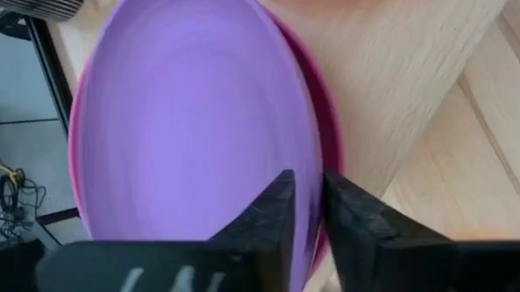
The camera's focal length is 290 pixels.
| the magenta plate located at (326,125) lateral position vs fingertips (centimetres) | right by 1.2 |
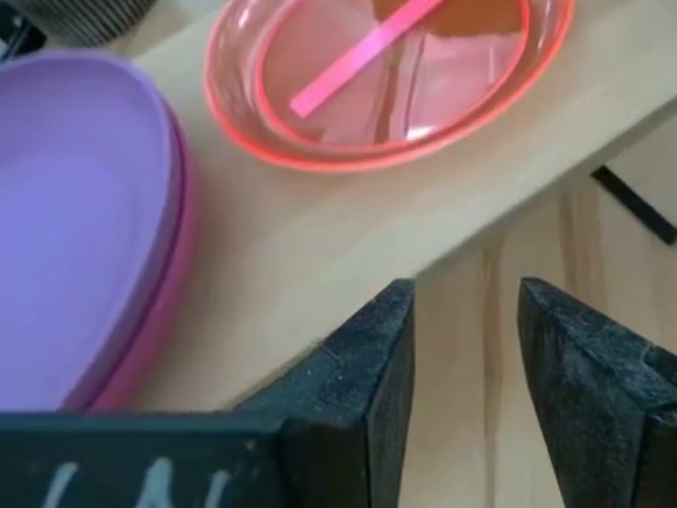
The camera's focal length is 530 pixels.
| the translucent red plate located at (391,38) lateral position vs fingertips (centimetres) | left by 2.3 |
